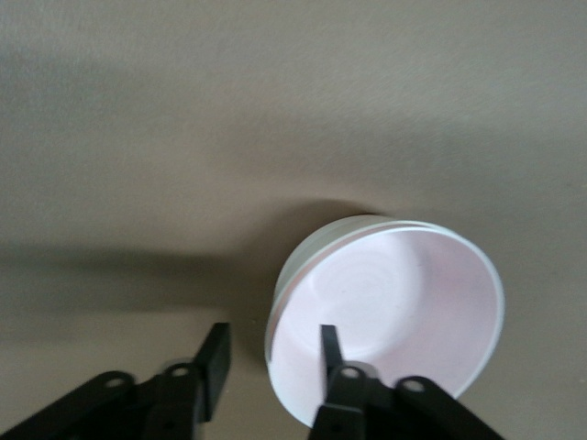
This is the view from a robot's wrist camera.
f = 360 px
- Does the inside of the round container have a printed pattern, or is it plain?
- The inside is plain, with no printed pattern.
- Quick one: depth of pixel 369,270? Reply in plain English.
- Measured from the camera, pixel 369,270 is 19.4 centimeters away.
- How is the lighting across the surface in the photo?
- Dim and uneven, with soft shadows
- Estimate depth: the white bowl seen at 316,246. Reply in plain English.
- The image puts the white bowl seen at 316,246 at a depth of 16.4 centimeters.
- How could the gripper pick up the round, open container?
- Put one finger inside the container and the other outside, then close gently on the wall at the rim.
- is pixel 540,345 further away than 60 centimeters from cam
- no
